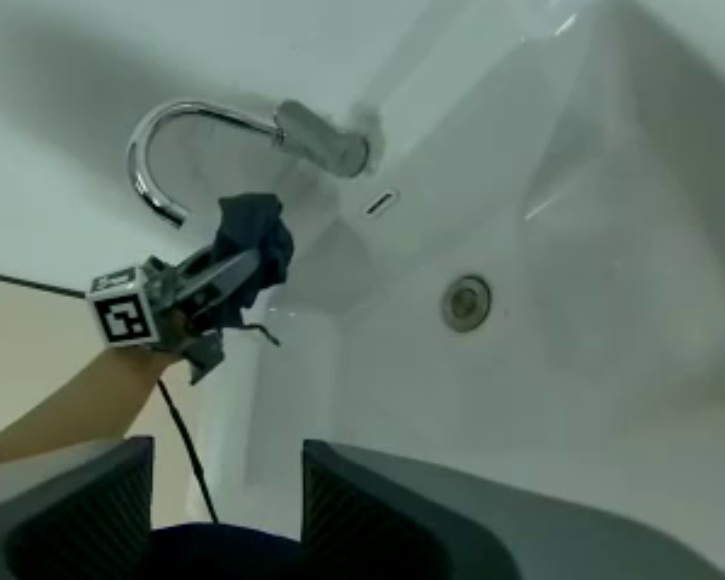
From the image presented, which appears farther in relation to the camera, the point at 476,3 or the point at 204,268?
the point at 204,268

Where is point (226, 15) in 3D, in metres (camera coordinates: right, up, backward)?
(-0.119, 0.280, -0.297)

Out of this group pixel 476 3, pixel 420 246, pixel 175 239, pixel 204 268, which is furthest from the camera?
pixel 175 239

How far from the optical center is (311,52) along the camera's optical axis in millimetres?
354

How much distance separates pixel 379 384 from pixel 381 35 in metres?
0.44

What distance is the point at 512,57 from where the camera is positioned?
27.3cm

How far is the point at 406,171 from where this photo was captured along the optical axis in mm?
380

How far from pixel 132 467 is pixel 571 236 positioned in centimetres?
39.4

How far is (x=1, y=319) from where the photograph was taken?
2.416ft

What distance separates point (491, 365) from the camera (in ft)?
1.37

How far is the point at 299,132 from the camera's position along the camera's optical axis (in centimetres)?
36.9

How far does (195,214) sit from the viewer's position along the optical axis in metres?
0.59

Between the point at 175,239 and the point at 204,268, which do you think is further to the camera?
the point at 175,239

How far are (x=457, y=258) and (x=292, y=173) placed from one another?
26.4 cm

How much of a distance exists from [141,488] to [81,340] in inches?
42.09

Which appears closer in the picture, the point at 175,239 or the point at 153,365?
the point at 153,365

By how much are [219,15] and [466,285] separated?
40.4 cm

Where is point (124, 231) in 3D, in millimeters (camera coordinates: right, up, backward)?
(-465, 115, -616)

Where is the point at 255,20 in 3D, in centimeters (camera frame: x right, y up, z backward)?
(-9.1, 27.6, -30.9)

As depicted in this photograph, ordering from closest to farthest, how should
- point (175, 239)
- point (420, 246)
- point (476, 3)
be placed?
1. point (476, 3)
2. point (420, 246)
3. point (175, 239)

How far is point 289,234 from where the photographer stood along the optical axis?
0.40m

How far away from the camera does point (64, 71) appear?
0.967ft

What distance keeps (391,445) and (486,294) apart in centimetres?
23.0
